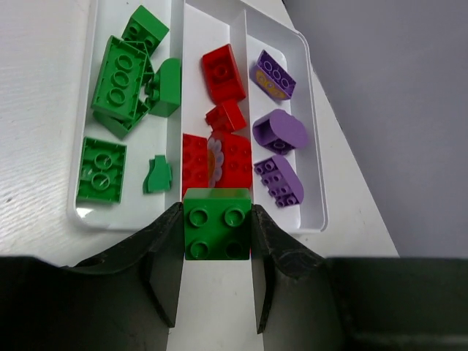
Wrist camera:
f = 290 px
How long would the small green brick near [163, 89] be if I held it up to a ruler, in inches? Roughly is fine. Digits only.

2

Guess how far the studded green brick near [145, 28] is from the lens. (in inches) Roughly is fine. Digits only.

10

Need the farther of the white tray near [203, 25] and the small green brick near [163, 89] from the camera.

white tray

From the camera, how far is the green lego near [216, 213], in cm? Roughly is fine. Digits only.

14

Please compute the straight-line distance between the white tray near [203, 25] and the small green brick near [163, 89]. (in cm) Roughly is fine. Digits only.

14

